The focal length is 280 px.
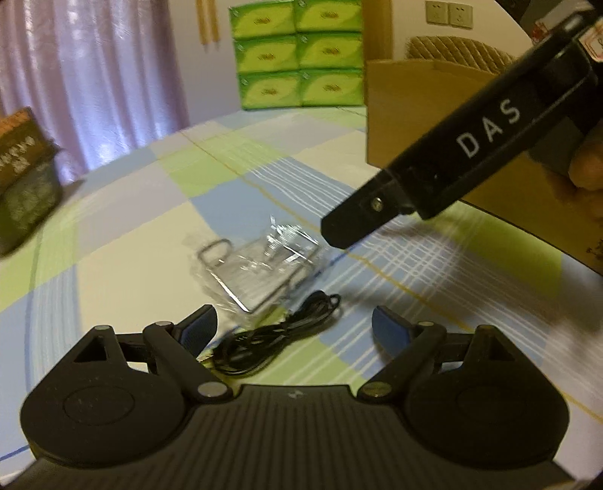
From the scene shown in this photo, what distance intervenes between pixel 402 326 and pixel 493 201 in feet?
0.710

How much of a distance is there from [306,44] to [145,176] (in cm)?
39.4

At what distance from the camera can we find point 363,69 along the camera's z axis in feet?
1.577

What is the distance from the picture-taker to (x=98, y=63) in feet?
2.660

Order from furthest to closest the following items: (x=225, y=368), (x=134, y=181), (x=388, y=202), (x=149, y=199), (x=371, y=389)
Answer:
(x=134, y=181) → (x=149, y=199) → (x=225, y=368) → (x=388, y=202) → (x=371, y=389)

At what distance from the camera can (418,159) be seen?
6.7 cm

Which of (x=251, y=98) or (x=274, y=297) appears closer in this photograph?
(x=274, y=297)

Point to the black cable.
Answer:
(275,339)

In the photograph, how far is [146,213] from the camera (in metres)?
0.284

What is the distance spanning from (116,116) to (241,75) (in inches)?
35.27

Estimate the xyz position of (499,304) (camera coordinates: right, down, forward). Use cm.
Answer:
(14.9, 4.6, 16.4)

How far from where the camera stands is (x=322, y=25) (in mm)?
429

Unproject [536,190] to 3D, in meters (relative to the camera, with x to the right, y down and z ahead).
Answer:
(0.223, -0.047, 0.188)

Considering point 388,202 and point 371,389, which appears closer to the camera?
point 371,389

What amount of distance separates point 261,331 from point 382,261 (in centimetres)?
10.7

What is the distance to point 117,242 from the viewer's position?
24.8 centimetres

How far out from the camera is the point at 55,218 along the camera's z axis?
0.302m

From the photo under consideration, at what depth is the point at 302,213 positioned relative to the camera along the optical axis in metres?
0.262
